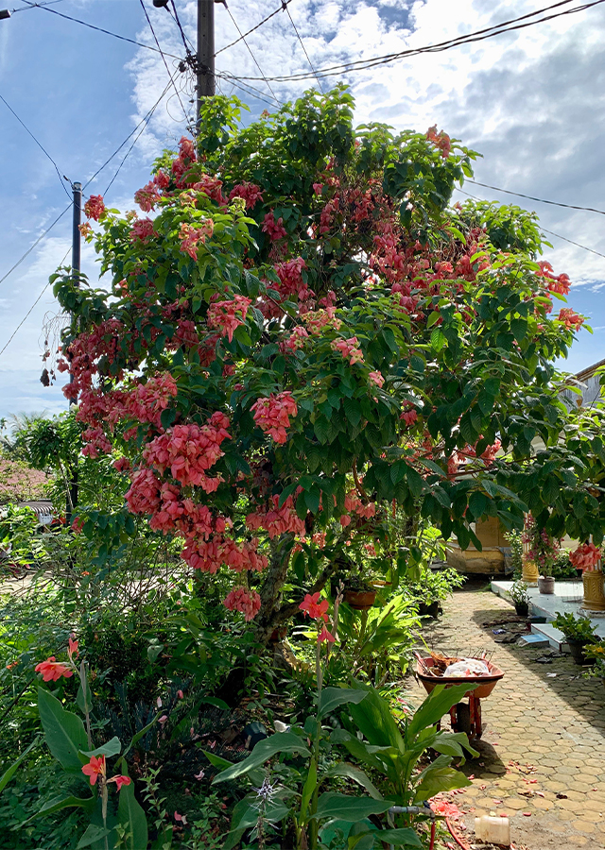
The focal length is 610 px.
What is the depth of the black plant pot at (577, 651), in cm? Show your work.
Edges: (576, 640), (577, 664)
Actual size: about 30.3 cm
Apparent size = sqrt((577 - 576)^2 + (664 - 640)^2) = 24 px
Depth = focal length * actual size / apparent size = 610 * 30.3 / 24 = 770.1 cm
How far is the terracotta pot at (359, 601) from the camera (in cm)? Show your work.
Edges: (343, 599), (375, 599)
Actual size: about 32.4 cm
Apparent size = 375 - 343 = 32 px
Depth = focal length * actual size / apparent size = 610 * 32.4 / 32 = 617.6 cm
